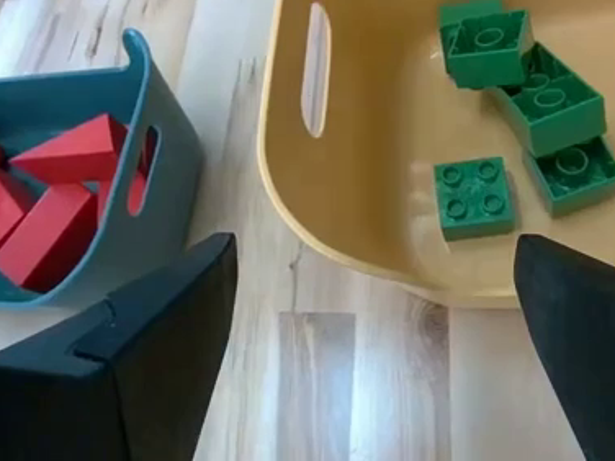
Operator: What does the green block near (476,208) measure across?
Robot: Edge to edge, the green block near (476,208) spans 0.032 m.
